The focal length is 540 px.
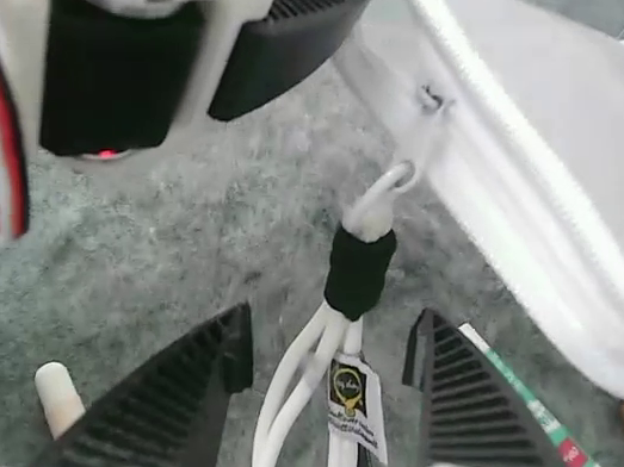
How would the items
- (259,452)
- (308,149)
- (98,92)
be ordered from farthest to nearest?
(308,149) → (259,452) → (98,92)

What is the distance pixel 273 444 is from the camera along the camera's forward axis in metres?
0.186

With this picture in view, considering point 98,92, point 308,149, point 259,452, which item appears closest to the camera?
point 98,92

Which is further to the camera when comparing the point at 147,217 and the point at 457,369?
the point at 147,217

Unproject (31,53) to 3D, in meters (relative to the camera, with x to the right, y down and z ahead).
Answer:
(-0.042, -0.027, 0.078)

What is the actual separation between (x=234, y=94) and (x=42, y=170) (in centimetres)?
16.2

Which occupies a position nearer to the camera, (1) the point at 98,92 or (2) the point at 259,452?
(1) the point at 98,92

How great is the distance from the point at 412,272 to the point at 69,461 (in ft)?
0.547

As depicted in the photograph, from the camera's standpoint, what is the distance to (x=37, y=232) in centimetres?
22.1

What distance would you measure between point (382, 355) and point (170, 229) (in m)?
0.100

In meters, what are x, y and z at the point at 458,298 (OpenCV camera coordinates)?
(0.058, 0.026, 0.222)

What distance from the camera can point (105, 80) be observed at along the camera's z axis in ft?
0.295

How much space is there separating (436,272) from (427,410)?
5.42 inches

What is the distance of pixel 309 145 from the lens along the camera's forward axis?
0.252 meters

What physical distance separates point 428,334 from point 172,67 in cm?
7.4

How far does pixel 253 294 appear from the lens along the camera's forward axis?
21.6 centimetres

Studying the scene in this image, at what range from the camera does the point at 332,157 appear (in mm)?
250

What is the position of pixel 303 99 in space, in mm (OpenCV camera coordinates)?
(-4, -66, 265)

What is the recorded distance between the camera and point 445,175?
152 millimetres

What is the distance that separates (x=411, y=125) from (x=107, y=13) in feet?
0.312

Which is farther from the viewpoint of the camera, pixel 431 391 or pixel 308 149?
pixel 308 149

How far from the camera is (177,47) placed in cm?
9.4

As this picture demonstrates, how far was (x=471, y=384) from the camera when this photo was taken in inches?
3.93
